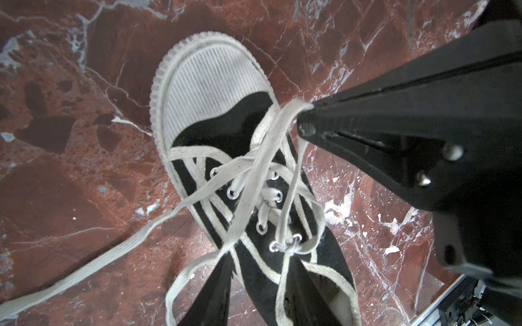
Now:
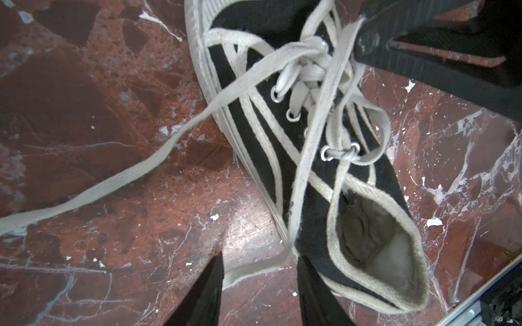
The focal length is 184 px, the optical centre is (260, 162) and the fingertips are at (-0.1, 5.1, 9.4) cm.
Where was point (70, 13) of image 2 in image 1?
[48, 127]
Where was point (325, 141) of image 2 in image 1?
[272, 238]
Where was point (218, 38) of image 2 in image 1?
[179, 154]
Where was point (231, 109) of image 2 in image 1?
[195, 206]
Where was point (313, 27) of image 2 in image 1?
[260, 136]
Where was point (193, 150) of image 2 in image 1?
[168, 223]
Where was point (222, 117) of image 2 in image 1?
[189, 208]
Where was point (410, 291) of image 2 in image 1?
out of view
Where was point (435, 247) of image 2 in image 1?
[394, 270]
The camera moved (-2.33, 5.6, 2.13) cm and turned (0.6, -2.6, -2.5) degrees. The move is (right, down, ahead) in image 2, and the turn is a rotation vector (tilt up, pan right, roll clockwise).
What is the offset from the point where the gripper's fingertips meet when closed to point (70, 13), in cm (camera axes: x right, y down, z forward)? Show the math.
Same point in image 1: (48, 127)
Lens distortion: small
Corrected for the turn = (48, 127) rotated by (-0.6, 2.6, 2.5) degrees = (68, 122)
Parallax in y = 122 − 13 = 109 px
Pixels from centre = 122 − 162 = -40 px
Depth = (focal length × move down − pixels from centre × move ahead) ÷ parallax = (184 × 5.6 − (-40) × 2.13) ÷ 109 = (1030.4 − (-85.2)) ÷ 109 = 1115.6 ÷ 109 = 10.2 cm
Right of the camera ≈ -10.6 cm
Down from the camera ≈ -7.7 cm
Offset = (right, down, depth) − fingertips = (-10.6, -7.7, 10.2) − (-0.1, 5.1, 9.4) = (-10.5, -12.8, 0.8) cm
If I closed now, would that point be between the fingertips? no
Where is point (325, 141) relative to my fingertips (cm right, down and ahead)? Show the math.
Same point in image 1: (272, 238)
Lens distortion: small
Corrected for the turn = (272, 238) rotated by (-0.6, 2.6, 2.5) degrees = (277, 241)
Parallax in y = 241 − 141 = 100 px
Pixels from centre = 241 − 162 = 79 px
Depth = (focal length × move down − pixels from centre × move ahead) ÷ parallax = (184 × 5.6 − 79 × 2.13) ÷ 100 = (1030.4 − 168.27) ÷ 100 = 862.13 ÷ 100 = 8.6 cm
Right of the camera = (x − centre x) × depth ÷ focal length = (325 − 260) × 8.6 ÷ 184 = 3.0 cm
Down from the camera = (y − centre y) × depth ÷ focal length = (141 − 162) × 8.6 ÷ 184 = -1.0 cm
Offset = (right, down, depth) − fingertips = (3.0, -1.0, 8.6) − (-0.1, 5.1, 9.4) = (3.1, -6.1, -0.8) cm
If I closed now, would that point be between the fingertips? no
